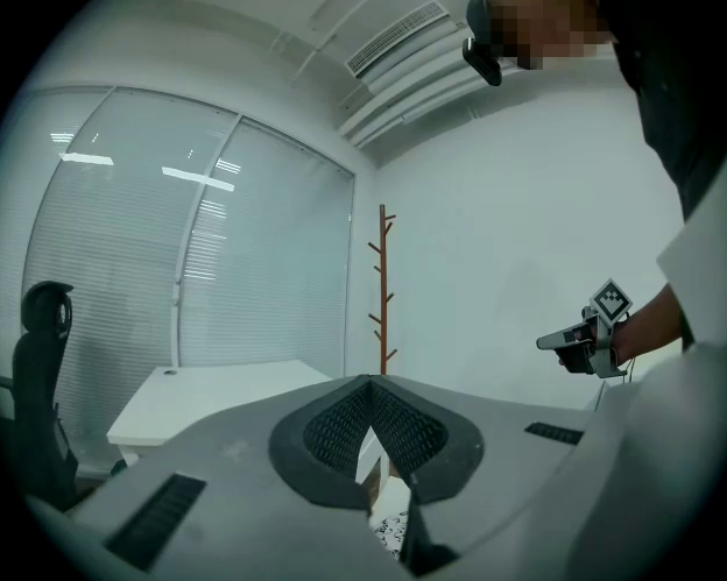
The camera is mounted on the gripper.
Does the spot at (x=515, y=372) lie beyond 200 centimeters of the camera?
no
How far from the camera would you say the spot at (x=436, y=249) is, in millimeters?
1147
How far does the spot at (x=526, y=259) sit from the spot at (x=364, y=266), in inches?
44.8
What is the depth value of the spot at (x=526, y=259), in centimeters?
74.9
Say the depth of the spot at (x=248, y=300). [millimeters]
849
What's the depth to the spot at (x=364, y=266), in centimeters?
146.5
